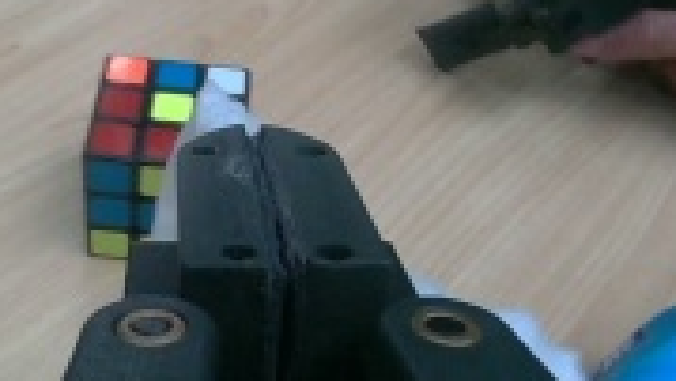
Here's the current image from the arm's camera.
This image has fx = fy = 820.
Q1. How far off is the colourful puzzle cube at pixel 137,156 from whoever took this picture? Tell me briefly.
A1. The colourful puzzle cube at pixel 137,156 lies at roughly 0.273 m from the camera.

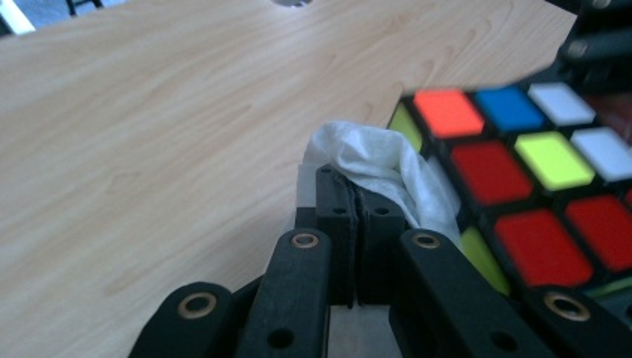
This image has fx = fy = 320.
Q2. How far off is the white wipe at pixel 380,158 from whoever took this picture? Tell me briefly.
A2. The white wipe at pixel 380,158 lies at roughly 0.090 m from the camera.

